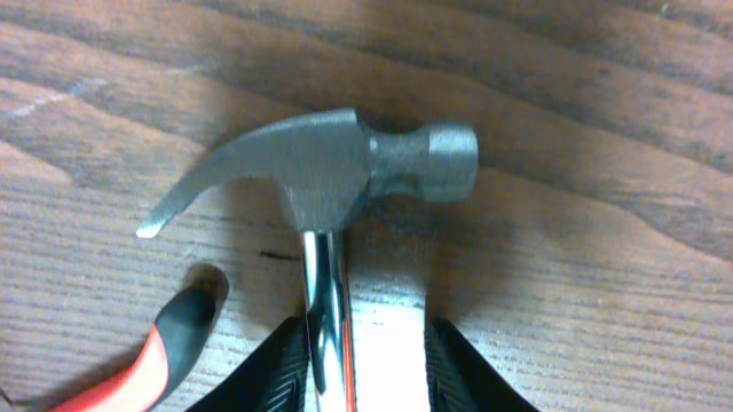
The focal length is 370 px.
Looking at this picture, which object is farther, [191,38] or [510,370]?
[510,370]

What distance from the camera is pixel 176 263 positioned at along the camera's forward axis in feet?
0.30

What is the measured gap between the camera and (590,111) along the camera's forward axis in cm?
8.0

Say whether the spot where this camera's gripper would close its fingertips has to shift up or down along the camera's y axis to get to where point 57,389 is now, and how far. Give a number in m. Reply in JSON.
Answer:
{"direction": "down", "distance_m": 0.018}

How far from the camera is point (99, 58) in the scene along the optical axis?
7.8 cm

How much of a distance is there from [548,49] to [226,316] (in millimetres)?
98

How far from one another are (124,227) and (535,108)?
9.9 cm

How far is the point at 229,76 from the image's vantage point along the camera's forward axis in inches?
3.11

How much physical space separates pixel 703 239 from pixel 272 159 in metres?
0.10

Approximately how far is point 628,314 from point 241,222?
0.328 ft

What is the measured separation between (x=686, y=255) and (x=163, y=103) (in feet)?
0.42

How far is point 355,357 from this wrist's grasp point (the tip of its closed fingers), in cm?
0.8

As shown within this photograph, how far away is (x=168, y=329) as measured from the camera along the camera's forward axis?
3.36 inches

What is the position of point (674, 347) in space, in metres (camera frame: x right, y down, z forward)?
(0.080, 0.037, 0.097)

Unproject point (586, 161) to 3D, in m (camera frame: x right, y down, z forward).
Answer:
(0.049, -0.010, 0.083)

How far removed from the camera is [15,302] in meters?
0.10

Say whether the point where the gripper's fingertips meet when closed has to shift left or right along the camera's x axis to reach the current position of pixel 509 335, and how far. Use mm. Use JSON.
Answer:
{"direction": "right", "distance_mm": 37}

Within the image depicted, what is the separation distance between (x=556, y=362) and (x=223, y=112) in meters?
0.10

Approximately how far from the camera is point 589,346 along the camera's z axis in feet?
0.32

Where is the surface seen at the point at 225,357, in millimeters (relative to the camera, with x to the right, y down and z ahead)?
(-39, 41, 100)

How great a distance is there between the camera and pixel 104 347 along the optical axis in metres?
0.10

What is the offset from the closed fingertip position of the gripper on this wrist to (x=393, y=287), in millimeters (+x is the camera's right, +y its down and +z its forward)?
(7, -13, -2)

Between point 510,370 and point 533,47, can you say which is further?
point 510,370

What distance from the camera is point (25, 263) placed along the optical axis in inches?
3.64

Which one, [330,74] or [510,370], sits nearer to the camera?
[330,74]
